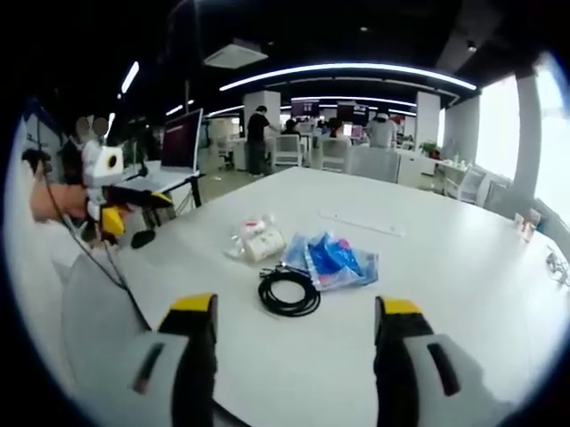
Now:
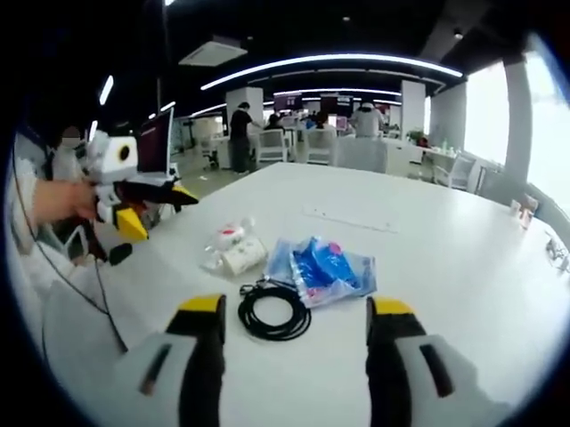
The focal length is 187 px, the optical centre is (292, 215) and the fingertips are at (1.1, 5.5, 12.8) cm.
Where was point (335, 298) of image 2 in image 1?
[342, 283]
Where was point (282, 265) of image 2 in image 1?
[298, 255]
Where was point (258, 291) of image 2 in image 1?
[275, 275]
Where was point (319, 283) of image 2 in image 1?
[328, 270]
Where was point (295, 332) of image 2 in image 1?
[306, 309]
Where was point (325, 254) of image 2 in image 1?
[335, 249]
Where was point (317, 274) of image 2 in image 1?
[327, 263]
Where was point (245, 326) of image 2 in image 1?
[263, 302]
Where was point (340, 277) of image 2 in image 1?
[347, 266]
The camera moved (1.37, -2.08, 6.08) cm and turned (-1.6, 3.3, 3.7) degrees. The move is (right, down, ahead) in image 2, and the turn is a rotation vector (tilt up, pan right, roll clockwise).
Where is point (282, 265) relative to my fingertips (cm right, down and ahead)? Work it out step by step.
Same point in image 1: (298, 255)
Lens distortion: small
Corrected for the turn = (298, 255) rotated by (1.6, -3.3, -3.7) degrees = (290, 249)
Shift in y = 249 − 265 = -16 px
Pixels from centre = 249 − 215 = 34 px
Depth = (focal length × move down − pixels from centre × move ahead) / shift = (187 × (-2.08) − 34 × 6.08) / (-16) = (-388.96 − 206.72) / (-16) = -595.68 / (-16) = 37.2 cm
Right of the camera ≈ -2.1 cm
Down from the camera ≈ 10.2 cm
Offset = (right, down, depth) − fingertips = (-2.1, 10.2, 37.2) − (1.1, 5.5, 12.8) = (-3.2, 4.7, 24.4) cm
Is that point where the fingertips would close? no
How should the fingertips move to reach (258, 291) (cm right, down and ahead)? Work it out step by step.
Same point in image 1: (275, 275)
Lens distortion: too large to triangulate
Depth by eye ≈ 30.8 cm
Right of the camera ≈ -6.1 cm
Down from the camera ≈ 13.4 cm
Offset = (right, down, depth) − fingertips = (-6.1, 13.4, 30.8) − (1.1, 5.5, 12.8) = (-7.2, 7.9, 18.0) cm
Is that point where the fingertips would close? no
